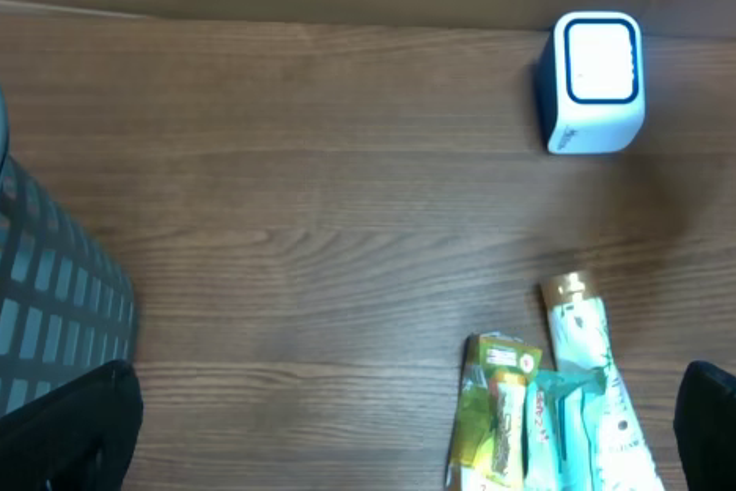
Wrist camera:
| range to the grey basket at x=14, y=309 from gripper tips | 256mm |
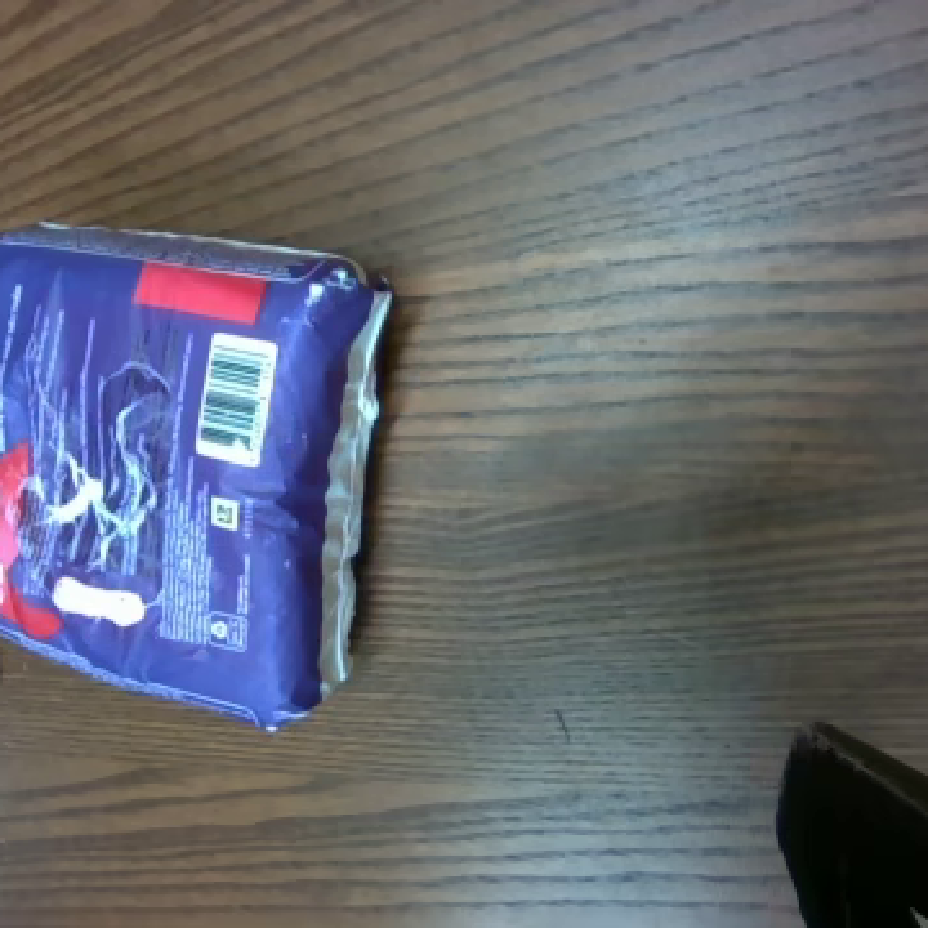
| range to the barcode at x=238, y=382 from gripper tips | 141mm |
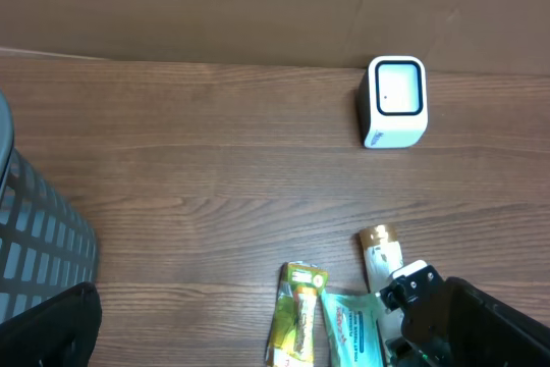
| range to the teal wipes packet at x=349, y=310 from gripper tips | 371mm |
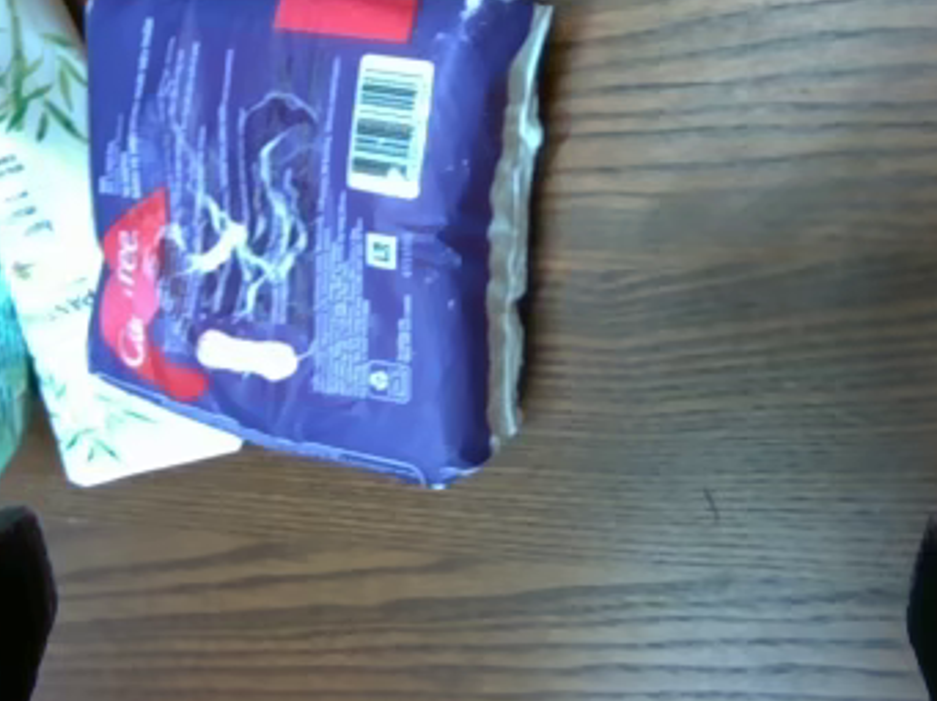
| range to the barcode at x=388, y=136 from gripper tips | 137mm |
